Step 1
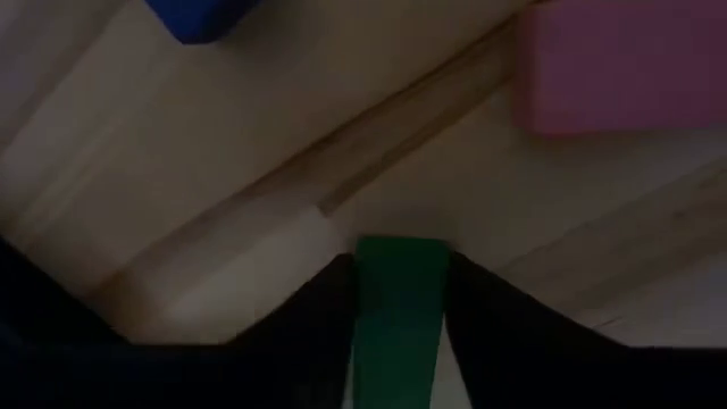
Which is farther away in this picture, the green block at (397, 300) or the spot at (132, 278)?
spot at (132, 278)

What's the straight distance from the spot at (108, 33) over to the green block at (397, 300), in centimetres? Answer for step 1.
10.2

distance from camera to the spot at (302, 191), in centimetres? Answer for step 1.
10.5

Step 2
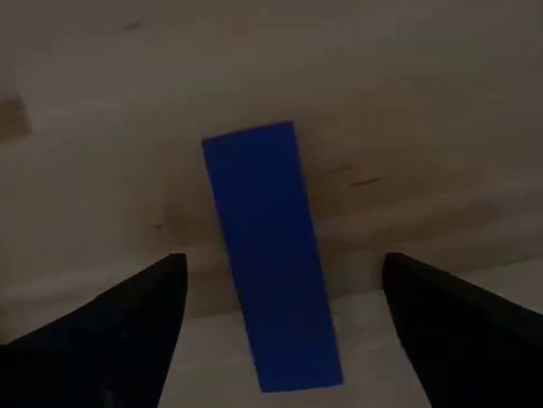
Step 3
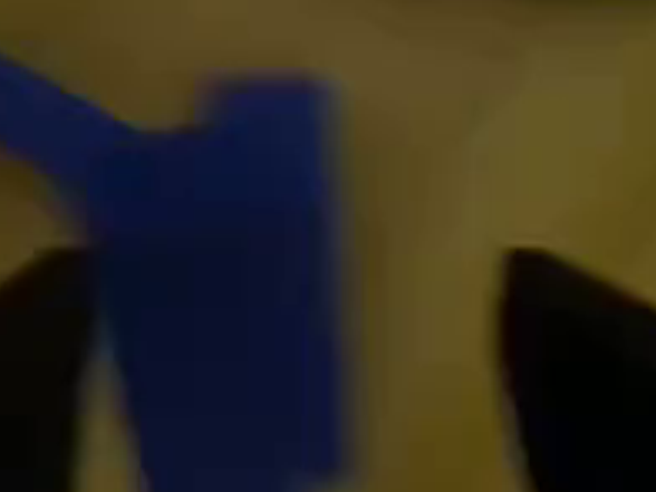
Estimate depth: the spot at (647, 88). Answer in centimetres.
22.5

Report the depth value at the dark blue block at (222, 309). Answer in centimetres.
19.6

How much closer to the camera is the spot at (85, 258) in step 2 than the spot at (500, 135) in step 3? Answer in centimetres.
9.7

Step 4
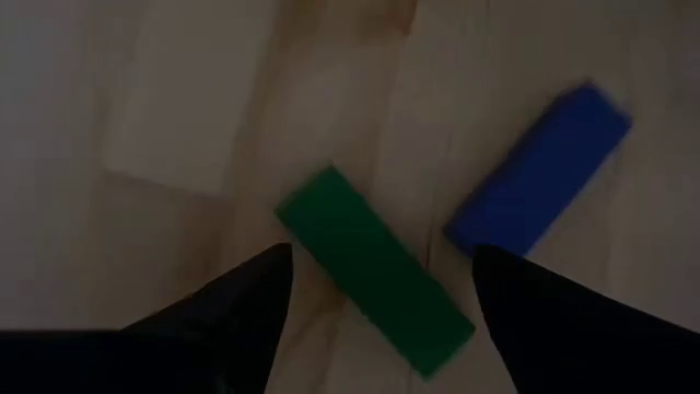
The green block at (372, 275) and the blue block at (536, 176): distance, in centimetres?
6.6

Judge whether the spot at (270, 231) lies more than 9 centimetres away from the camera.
Yes.

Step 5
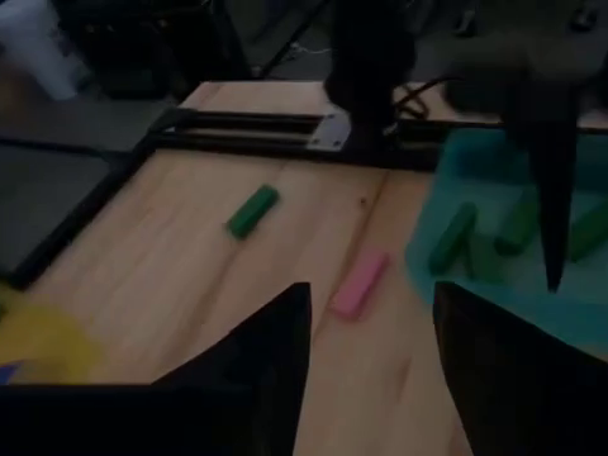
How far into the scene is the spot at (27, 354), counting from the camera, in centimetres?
46.7

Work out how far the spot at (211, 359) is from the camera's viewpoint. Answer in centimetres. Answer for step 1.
3.5

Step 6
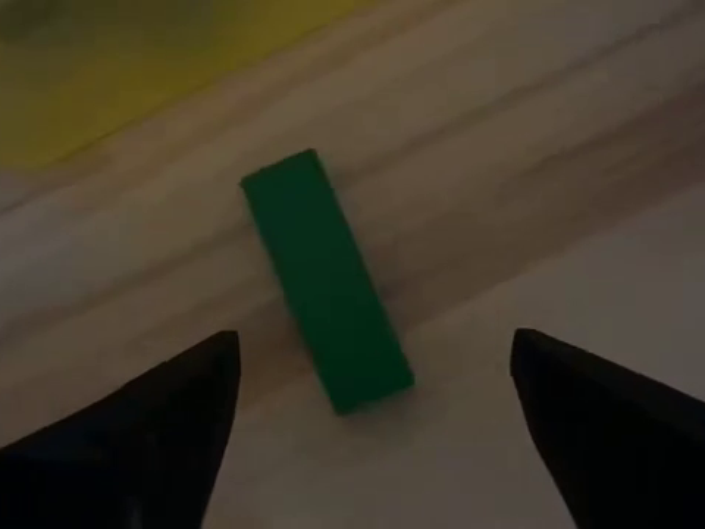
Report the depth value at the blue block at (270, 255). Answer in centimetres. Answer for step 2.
10.7

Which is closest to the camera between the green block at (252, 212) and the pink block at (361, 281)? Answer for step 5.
pink block

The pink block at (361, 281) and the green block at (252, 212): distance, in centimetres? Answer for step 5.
17.0

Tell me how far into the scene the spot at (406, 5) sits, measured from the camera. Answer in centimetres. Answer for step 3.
22.2

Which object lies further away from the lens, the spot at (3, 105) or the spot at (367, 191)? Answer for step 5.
spot at (3, 105)

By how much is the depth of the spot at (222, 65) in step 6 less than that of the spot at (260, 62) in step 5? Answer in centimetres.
239.4

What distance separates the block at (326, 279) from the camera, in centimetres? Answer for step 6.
14.4

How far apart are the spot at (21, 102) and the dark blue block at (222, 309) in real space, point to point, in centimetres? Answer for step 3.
5.5

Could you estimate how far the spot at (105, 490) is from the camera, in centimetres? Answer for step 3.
21.6

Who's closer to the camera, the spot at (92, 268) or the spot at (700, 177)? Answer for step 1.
spot at (700, 177)

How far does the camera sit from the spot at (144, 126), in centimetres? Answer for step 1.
10.3

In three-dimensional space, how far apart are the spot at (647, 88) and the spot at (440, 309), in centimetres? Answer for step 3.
6.1

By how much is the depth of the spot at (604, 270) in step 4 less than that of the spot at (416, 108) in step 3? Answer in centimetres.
8.4

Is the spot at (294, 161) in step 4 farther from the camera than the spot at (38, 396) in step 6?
No.

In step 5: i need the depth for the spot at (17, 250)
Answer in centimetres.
211.4

